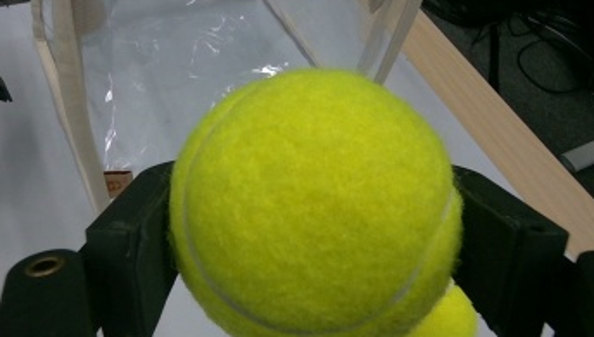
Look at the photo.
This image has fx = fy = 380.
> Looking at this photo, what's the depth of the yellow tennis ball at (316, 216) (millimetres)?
~66 mm
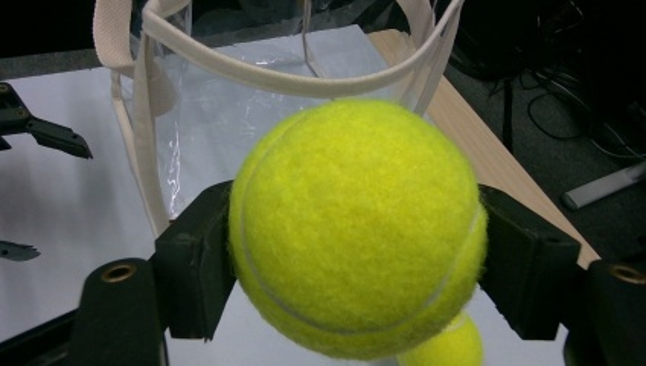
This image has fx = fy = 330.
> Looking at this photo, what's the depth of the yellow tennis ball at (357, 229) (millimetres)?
~65 mm
